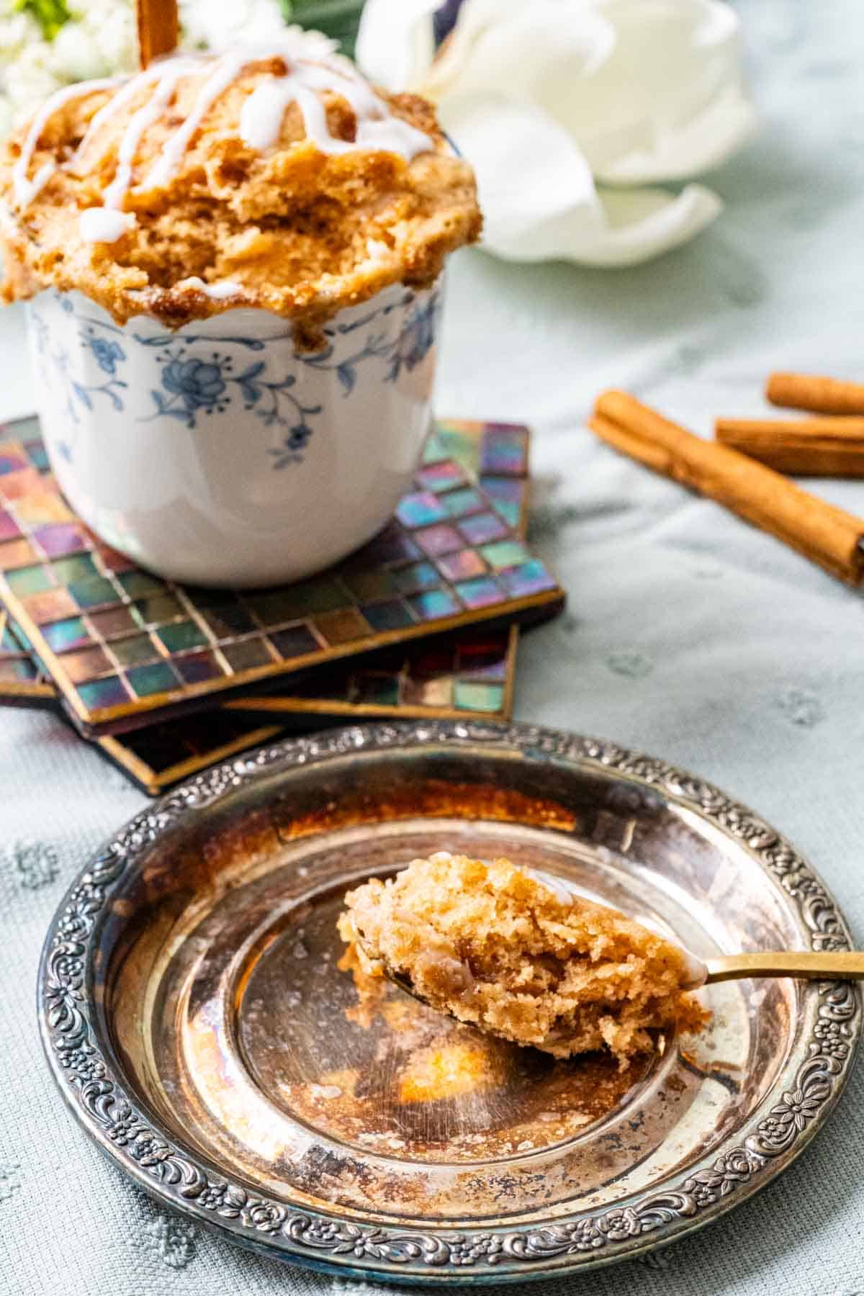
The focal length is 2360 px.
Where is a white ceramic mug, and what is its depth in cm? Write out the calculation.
Pixel: (236, 433)
Endpoints: (45, 433), (426, 429)
Size in pixels = √((426 − 45)² + (433 − 429)²) = 381 px
True size ≈ 8.0 cm
Distance from the camera = focal length × true size ÷ size in pixels = 2360 × 8.0 ÷ 381 = 49.6 cm
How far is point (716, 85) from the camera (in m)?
0.69
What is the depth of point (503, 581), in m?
0.53
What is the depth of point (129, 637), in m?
0.51
